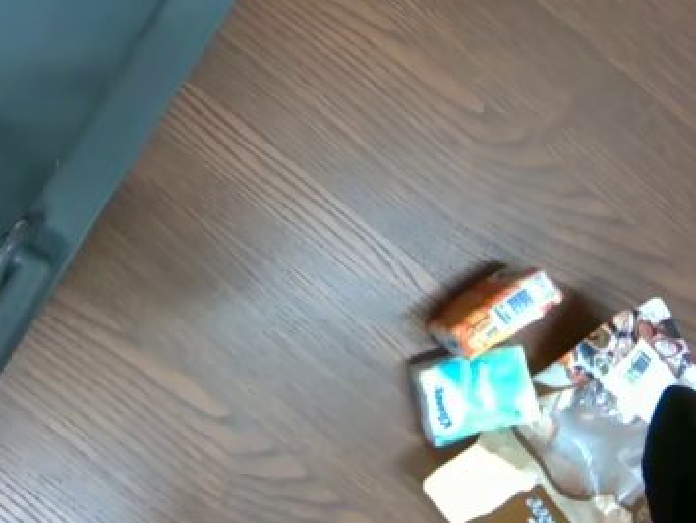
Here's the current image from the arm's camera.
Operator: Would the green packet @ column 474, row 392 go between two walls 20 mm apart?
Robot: no
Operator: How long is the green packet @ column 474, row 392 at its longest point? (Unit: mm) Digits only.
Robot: 76
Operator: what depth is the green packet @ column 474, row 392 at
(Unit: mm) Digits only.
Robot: 425
